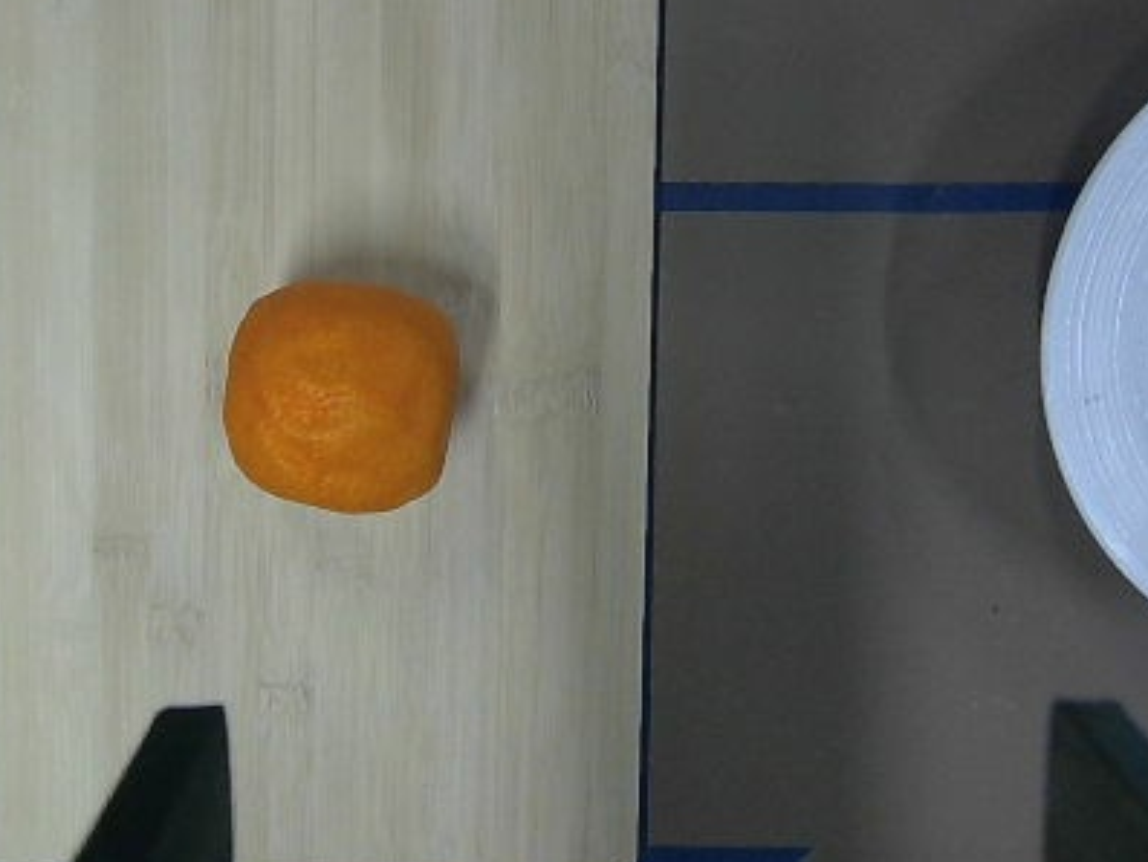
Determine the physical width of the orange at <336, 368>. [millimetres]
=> 68 mm or so.
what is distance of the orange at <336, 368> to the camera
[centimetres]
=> It's about 38.9 cm away.
